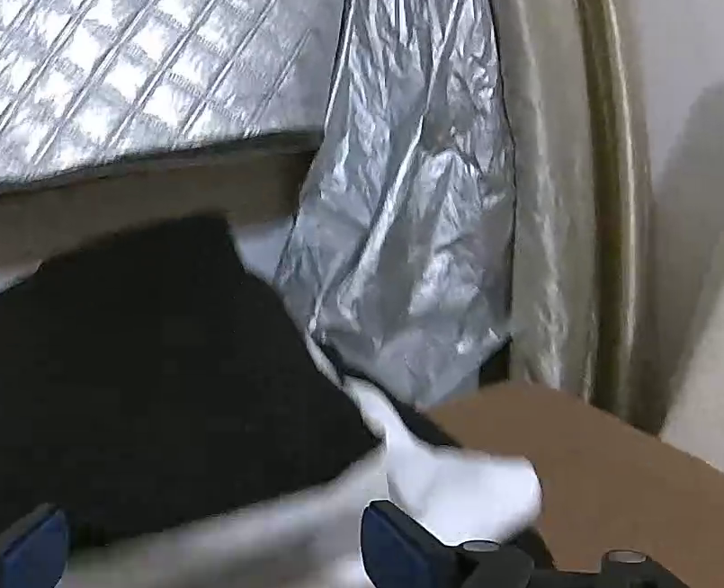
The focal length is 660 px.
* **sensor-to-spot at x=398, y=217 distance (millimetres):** 993
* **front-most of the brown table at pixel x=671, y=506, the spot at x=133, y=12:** brown table at pixel x=671, y=506
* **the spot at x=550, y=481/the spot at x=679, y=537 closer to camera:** spot at x=679, y=537
